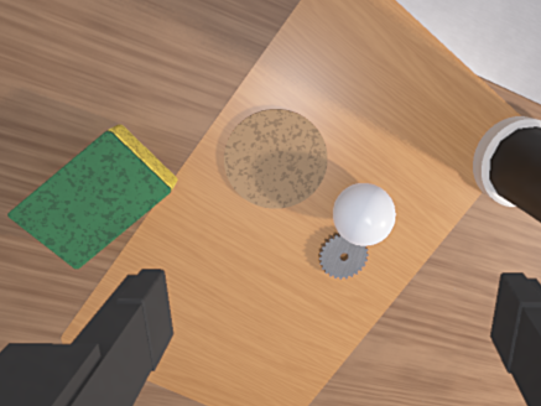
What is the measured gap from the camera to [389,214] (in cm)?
35.2

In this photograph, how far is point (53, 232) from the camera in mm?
366

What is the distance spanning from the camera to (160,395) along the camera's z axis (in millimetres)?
469

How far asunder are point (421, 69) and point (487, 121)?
8.7 cm

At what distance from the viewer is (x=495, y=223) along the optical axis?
41.5 cm

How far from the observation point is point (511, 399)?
50.1 centimetres

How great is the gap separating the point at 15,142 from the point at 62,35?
96 mm

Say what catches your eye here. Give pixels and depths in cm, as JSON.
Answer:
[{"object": "ball", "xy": [364, 214], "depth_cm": 34.7}, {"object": "sponge", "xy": [94, 197], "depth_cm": 35.6}, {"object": "coaster", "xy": [275, 159], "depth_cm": 38.0}, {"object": "gear", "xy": [338, 261], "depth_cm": 41.3}]

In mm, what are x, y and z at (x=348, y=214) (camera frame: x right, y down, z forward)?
(69, 9, 353)

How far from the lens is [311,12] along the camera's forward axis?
0.340 metres

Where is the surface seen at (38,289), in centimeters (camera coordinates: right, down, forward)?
(-19.8, 7.3, 42.1)

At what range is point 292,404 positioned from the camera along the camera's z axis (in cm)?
48.3

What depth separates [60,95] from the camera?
36.2 centimetres
